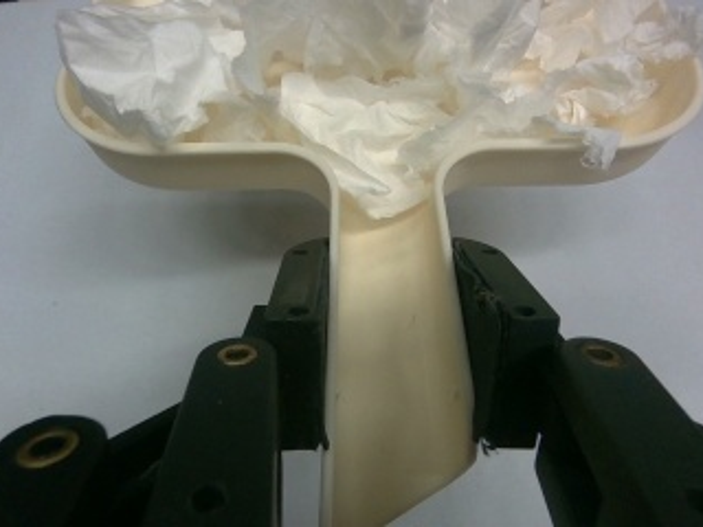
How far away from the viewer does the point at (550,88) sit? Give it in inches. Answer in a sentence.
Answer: From the viewpoint of this photo, the point at (550,88) is 4.7 in away.
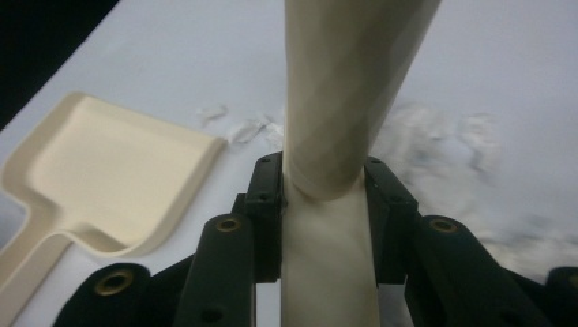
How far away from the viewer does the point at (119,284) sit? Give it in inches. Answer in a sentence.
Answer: From the viewpoint of this photo, the point at (119,284) is 2.2 in away.
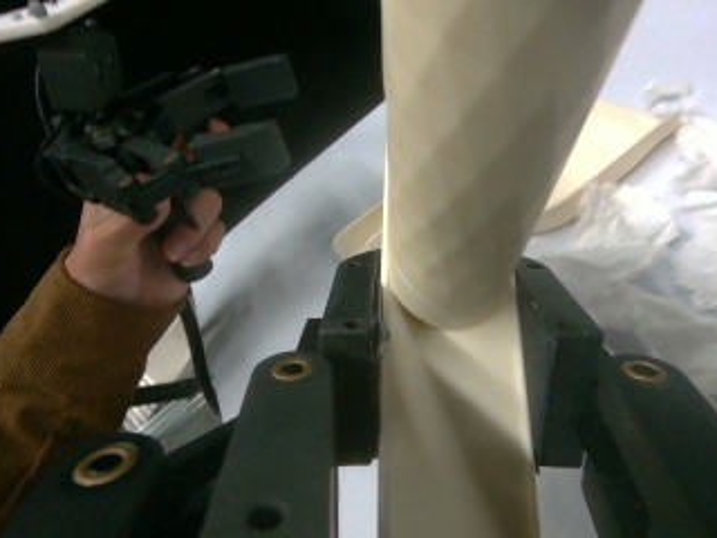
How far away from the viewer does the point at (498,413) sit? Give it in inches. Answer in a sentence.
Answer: From the viewpoint of this photo, the point at (498,413) is 3.1 in away.
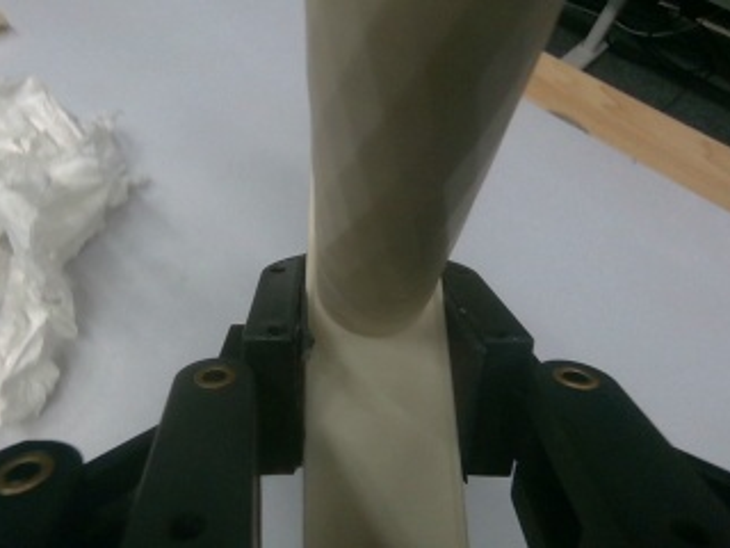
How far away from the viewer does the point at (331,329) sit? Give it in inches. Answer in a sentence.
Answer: From the viewpoint of this photo, the point at (331,329) is 3.5 in away.
